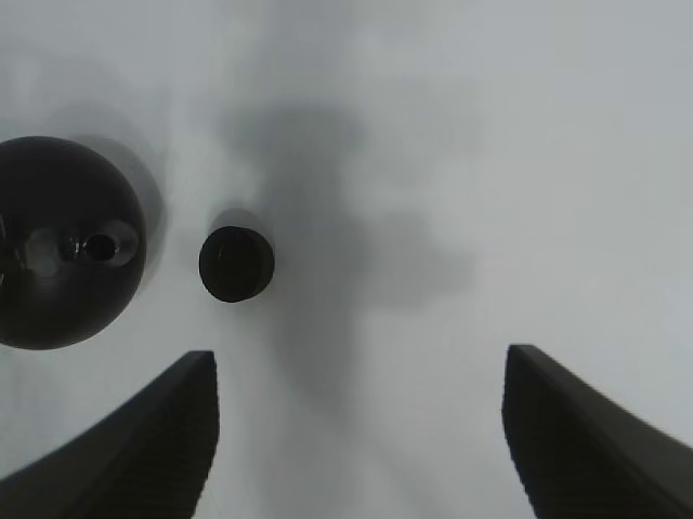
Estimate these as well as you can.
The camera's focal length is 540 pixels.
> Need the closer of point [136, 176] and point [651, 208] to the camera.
point [651, 208]
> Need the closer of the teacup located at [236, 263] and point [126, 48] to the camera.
the teacup located at [236, 263]
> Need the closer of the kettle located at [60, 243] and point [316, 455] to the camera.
the kettle located at [60, 243]
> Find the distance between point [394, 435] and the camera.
33.0 centimeters
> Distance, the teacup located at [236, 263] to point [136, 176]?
12.0 centimeters
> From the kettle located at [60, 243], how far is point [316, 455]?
19.8 centimeters
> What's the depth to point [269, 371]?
35.6 centimeters
